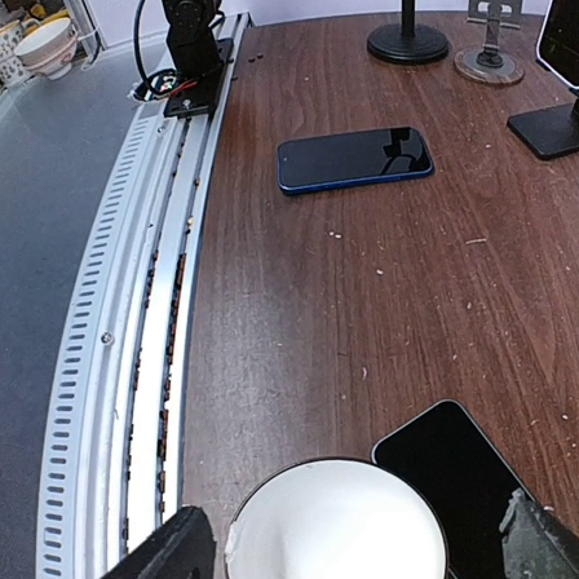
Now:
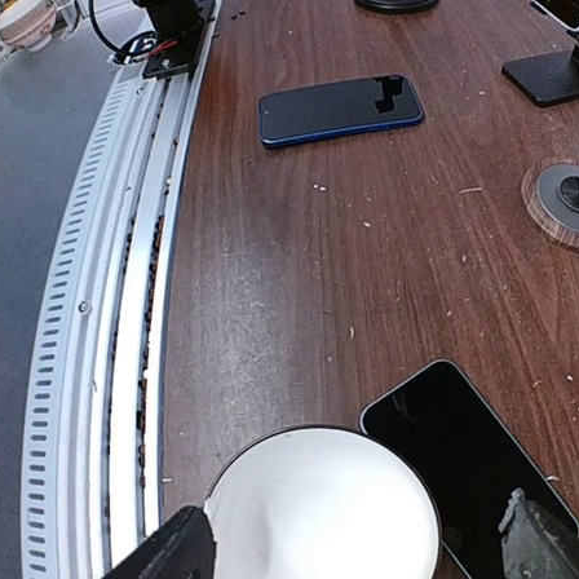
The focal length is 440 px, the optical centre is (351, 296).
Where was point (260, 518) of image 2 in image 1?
[282, 541]
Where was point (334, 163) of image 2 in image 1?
[348, 212]
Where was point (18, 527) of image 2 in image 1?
[34, 546]
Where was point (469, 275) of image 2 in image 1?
[474, 322]
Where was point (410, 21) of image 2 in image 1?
[421, 72]
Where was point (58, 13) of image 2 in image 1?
[79, 43]
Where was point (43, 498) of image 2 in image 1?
[60, 518]
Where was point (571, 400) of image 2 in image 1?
[566, 437]
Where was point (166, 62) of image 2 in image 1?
[186, 102]
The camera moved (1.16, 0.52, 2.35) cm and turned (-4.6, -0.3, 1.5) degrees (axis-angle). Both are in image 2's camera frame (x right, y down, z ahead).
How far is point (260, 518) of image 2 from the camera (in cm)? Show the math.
In image 1: (282, 541)
Lens distortion: too large to triangulate
Estimated depth: about 18.5 cm
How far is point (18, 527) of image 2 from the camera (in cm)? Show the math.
In image 1: (34, 546)
Lens distortion: too large to triangulate
Estimated depth: about 23.4 cm
